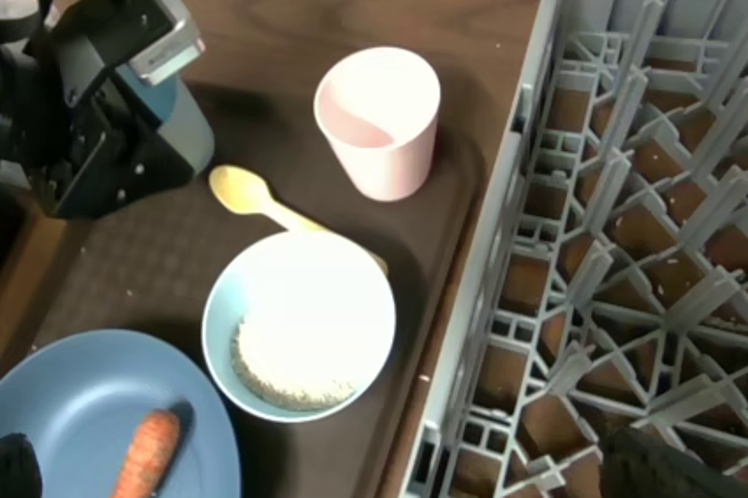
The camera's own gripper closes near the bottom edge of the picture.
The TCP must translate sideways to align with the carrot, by 10.0cm left.
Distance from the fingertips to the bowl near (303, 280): 29.1cm.
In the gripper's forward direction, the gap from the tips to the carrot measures 20.6cm.
